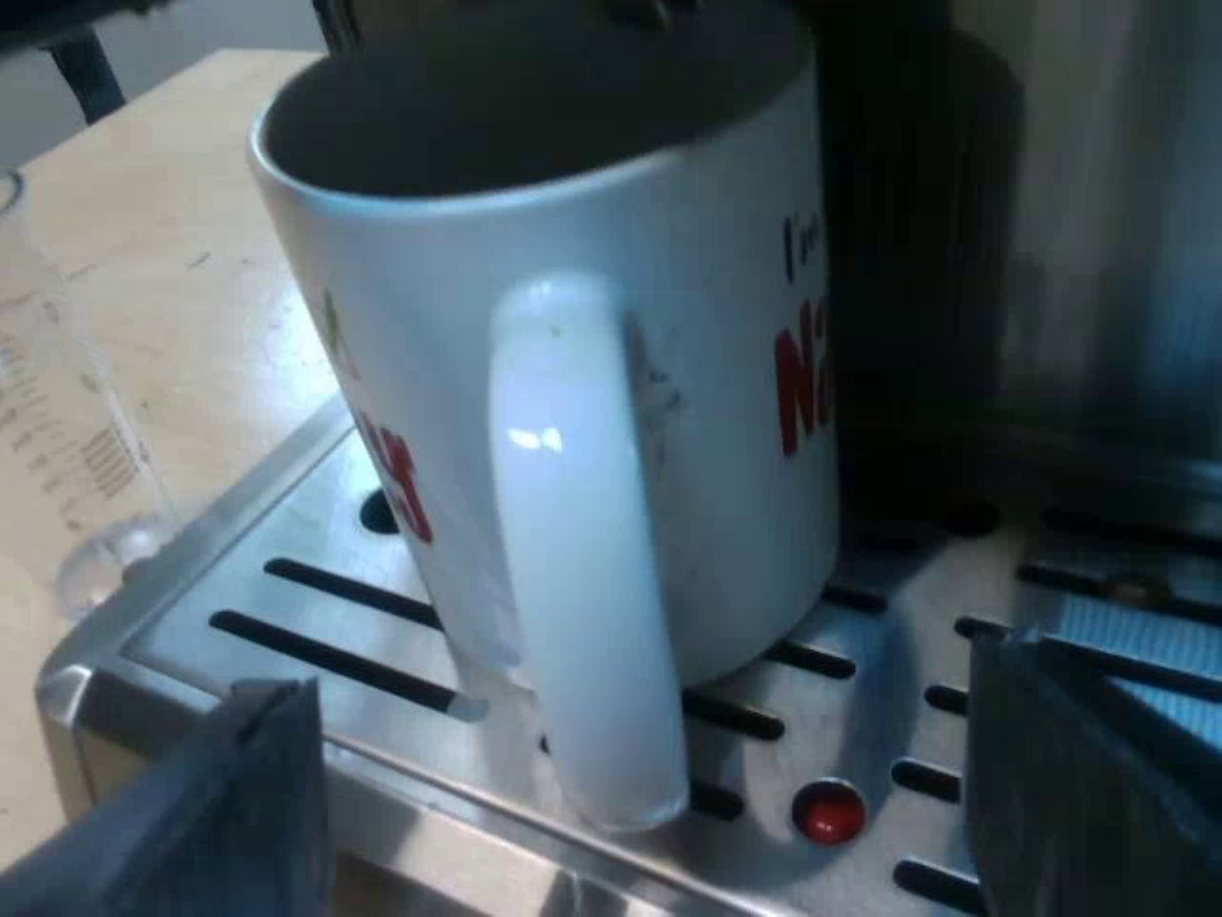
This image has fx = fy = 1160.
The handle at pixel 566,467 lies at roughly 123 mm from the camera.
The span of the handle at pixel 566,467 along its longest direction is 71 mm.
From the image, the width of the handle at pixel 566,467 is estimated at 16 mm.
